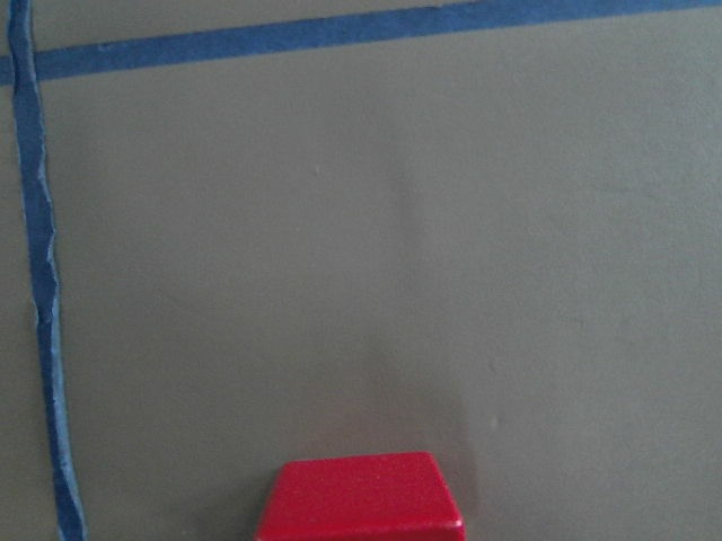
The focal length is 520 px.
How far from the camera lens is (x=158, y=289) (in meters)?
0.174

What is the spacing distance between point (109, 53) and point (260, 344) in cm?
11.0

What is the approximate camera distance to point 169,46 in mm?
176

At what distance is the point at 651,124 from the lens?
0.179 meters

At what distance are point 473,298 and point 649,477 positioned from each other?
0.280ft

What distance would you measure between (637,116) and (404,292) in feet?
0.329

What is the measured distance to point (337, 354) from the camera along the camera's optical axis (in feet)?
0.575

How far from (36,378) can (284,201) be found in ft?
0.330

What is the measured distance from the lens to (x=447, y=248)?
0.580ft

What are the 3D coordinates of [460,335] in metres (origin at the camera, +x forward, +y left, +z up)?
(0.176, -0.033, -0.021)

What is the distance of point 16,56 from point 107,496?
0.150 meters

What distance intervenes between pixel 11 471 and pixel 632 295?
215 mm

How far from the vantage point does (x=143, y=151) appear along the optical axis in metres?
0.175

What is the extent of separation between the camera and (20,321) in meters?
0.173

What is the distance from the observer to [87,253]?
17.4 cm

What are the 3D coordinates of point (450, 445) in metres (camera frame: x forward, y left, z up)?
(0.176, -0.030, -0.058)

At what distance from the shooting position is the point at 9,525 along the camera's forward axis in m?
0.172

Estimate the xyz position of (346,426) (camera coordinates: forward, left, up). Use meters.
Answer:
(0.175, 0.005, -0.051)
